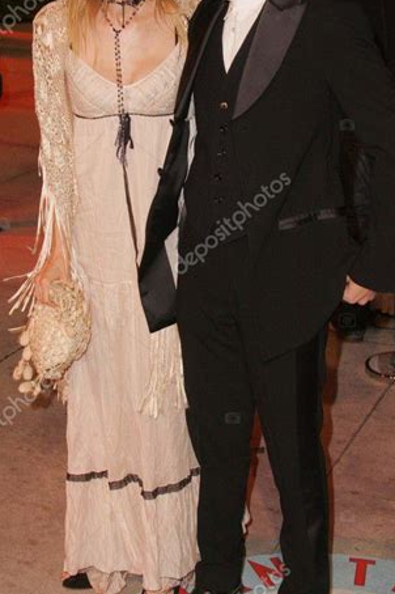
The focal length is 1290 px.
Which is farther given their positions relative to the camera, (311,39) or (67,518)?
(67,518)

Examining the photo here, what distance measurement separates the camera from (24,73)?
13.8 m

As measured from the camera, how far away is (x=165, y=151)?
3.55m

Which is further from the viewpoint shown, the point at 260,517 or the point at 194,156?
the point at 260,517

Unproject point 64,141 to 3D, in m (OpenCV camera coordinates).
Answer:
(-0.37, -0.43, 3.58)

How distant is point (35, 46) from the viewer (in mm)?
3565

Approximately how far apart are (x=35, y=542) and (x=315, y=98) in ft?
6.03

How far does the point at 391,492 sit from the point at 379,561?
0.53 meters

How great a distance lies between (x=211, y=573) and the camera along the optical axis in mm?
3633

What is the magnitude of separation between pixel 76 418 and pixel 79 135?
2.69ft

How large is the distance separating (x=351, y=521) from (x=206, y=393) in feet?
3.80

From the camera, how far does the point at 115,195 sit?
3560 mm

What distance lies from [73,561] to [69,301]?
0.83 metres

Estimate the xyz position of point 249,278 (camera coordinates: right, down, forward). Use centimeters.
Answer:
(13, -5, 322)

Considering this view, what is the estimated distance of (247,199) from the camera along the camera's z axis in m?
3.17

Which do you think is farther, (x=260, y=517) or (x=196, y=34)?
(x=260, y=517)

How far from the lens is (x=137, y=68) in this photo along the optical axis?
350cm

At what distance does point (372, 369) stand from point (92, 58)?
2.57m

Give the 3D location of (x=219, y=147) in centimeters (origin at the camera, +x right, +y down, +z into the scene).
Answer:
(5, -37, 320)

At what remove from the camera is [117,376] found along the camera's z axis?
3.69 metres

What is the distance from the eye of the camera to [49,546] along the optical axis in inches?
163
